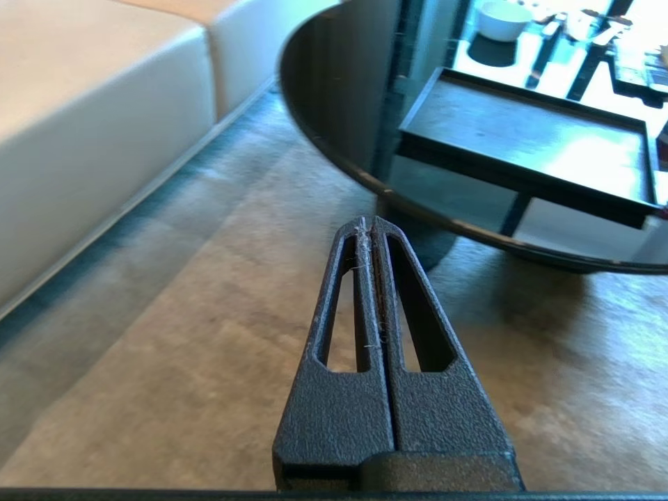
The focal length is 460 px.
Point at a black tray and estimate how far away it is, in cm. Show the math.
Pixel: (566, 152)
Edge pixels: (412, 106), (653, 178)
Size in the image = sqrt((653 - 412)^2 + (178 - 106)^2) = 252 px
Actual size: about 36.6 cm
Depth = focal length * actual size / size in the image = 460 * 36.6 / 252 = 66.8 cm
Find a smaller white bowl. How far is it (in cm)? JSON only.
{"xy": [510, 23], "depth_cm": 94.3}
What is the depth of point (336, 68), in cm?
82.6
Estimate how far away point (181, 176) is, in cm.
128.4
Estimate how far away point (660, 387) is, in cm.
93.3
